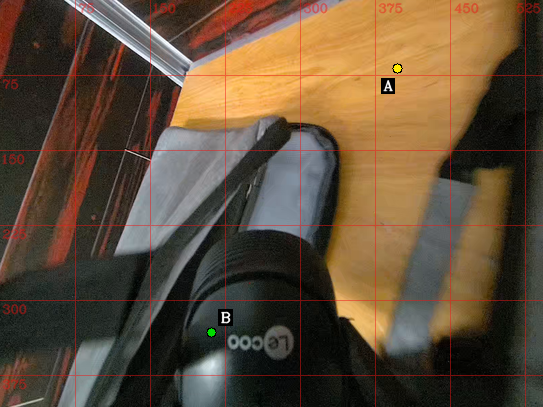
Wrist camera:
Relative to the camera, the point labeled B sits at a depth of 3 inches.
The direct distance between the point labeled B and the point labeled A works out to 8 inches.
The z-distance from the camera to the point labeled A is 7 inches.
